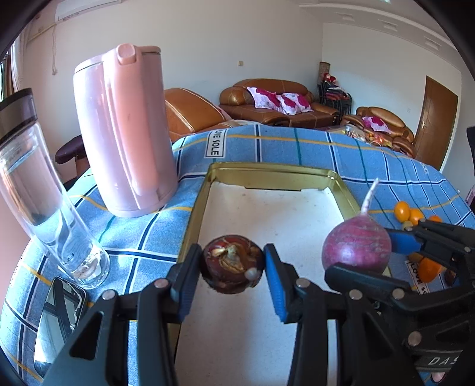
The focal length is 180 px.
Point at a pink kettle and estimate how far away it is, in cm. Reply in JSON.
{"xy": [119, 85], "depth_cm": 9.9}
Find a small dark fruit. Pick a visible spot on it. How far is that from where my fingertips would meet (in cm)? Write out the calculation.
Where the fingertips would meet: pixel (231, 250), depth ≈ 13.1 cm
Small dark fruit: pixel (231, 267), depth ≈ 9.9 cm
Forward = object depth − fingertip depth = 9.9 − 13.1 = -3.2 cm
Right of the fingertips ≈ 0.0 cm
Down from the fingertips ≈ 0.2 cm
Distance = √(forward² + right² + down²) = √((-3.2)² + 0.0² + 0.2²) = 3.2 cm
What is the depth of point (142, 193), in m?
0.176
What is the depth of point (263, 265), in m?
0.106
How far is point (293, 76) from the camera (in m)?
2.816
